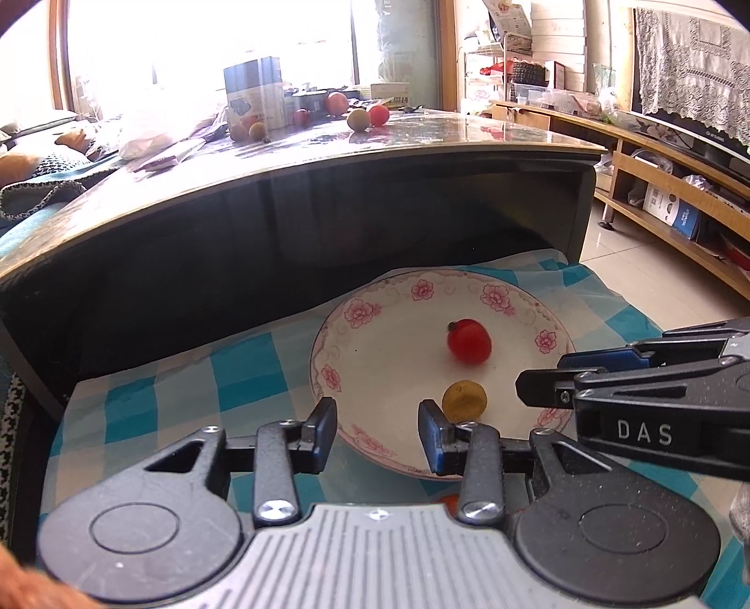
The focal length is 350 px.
Query: Locate the plate seen at x=328, y=375 first; is the red tomato seen at x=469, y=341 on its left or right side in the image?
Result: right
Query: To place the plate seen at x=328, y=375 at the small yellow-brown fruit seen at x=464, y=401, which direction across the image would it travel, left or right?
Result: right
Query: The gripper's maximum opening is 0.01 m. Is the red tomato seen at x=469, y=341 too wide to go between the fingers? True or false?
Result: true
